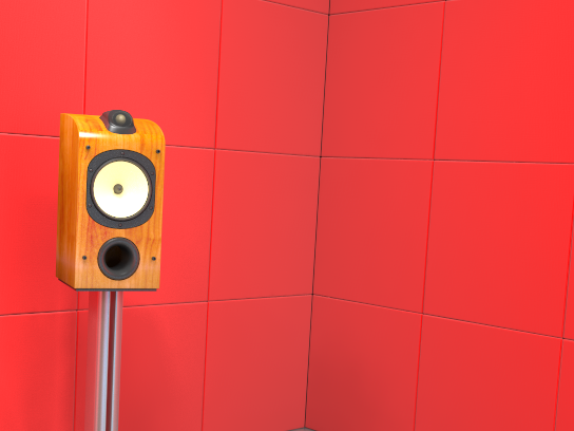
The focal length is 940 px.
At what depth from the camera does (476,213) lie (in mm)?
2932

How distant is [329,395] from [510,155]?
1095 mm

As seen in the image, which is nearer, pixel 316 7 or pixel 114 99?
pixel 114 99

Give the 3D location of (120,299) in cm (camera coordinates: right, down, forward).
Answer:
(-40, 20, 221)

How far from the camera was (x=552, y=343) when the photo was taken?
8.98ft

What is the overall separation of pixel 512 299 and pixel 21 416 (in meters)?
1.49

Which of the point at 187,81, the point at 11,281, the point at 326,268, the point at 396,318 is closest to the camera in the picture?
the point at 11,281

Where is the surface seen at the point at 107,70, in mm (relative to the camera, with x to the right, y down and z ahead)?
(-526, -422, 2746)

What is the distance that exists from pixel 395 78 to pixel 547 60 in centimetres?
56

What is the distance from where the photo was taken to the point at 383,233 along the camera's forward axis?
319 cm

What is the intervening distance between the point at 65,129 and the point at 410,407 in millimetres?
1527

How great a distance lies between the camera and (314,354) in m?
3.41

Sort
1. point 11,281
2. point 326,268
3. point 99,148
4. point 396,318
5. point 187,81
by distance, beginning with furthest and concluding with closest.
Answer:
point 326,268, point 396,318, point 187,81, point 11,281, point 99,148

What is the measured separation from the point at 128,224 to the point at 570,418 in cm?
141

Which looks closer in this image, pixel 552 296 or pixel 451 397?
pixel 552 296

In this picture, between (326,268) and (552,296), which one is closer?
(552,296)

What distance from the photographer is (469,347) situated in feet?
9.65

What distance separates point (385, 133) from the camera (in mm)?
3194

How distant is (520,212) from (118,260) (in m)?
1.21

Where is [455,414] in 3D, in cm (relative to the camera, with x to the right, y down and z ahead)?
(54, 63, 297)

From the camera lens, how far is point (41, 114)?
2604 millimetres

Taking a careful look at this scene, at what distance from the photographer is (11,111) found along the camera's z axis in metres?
2.54

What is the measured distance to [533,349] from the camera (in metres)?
2.78
